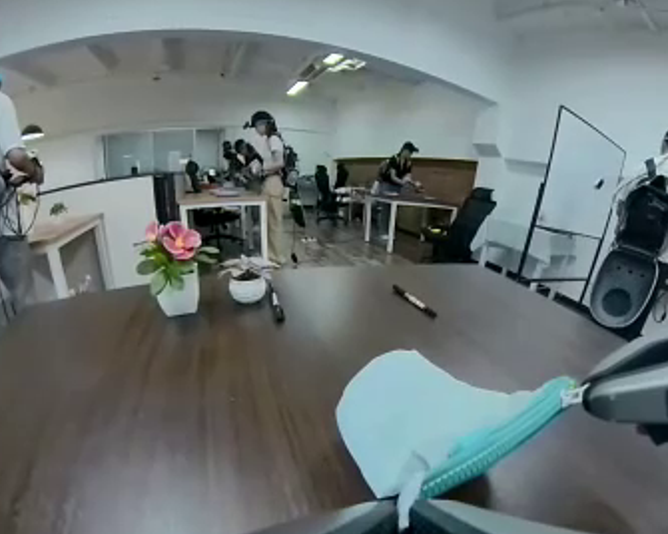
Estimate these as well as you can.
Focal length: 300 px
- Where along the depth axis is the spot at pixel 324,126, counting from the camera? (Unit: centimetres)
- 547.0 cm
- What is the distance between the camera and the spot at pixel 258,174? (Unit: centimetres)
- 291.5 cm
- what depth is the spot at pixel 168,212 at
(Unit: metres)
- 2.468 m
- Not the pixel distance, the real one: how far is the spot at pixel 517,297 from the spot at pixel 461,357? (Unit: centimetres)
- 35.6 cm
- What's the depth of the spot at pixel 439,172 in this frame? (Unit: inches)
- 158.7 in
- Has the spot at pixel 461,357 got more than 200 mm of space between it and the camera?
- yes
